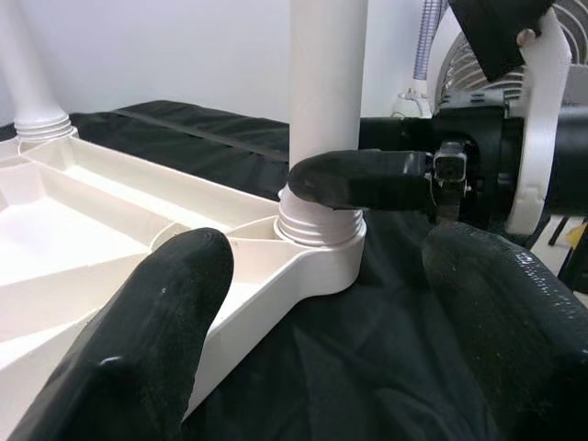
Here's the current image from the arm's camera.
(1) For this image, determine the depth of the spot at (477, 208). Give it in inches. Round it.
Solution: Looks like 6 inches.
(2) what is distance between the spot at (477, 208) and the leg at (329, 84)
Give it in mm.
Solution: ~79 millimetres
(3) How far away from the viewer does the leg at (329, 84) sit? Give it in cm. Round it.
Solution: 16 centimetres, roughly.
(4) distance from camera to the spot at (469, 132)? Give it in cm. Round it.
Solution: It's roughly 14 centimetres from the lens.
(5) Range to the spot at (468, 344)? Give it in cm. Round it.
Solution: Somewhere near 8 centimetres.
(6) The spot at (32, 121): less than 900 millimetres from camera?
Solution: Yes.
